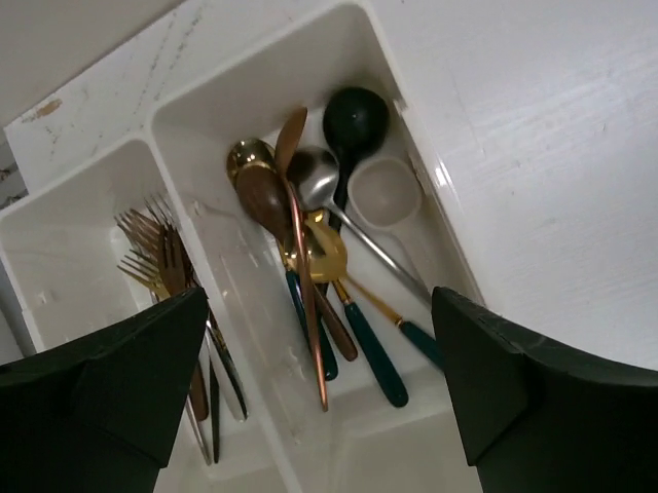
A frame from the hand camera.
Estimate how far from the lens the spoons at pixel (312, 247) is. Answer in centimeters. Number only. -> 28.1
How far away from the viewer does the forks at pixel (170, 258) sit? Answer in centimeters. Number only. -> 31.6
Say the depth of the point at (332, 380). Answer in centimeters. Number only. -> 30.5
